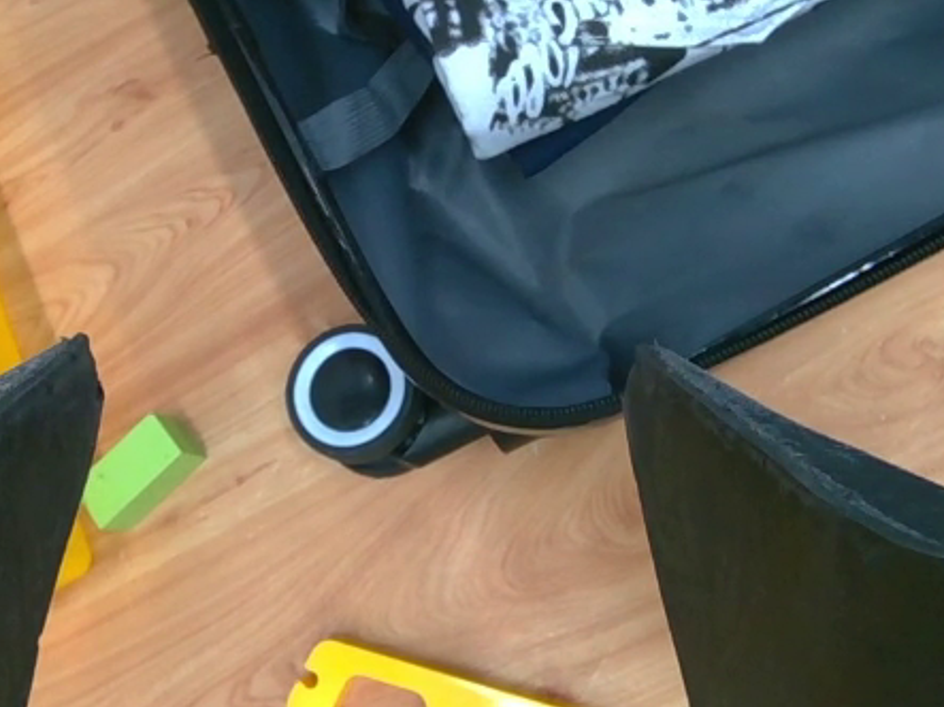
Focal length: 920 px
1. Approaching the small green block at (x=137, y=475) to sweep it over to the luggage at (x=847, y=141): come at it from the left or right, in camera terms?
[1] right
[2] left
2
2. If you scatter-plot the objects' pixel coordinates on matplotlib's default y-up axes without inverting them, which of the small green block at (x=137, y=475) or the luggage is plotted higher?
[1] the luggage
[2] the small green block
2
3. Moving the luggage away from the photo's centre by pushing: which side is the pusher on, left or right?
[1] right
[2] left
2
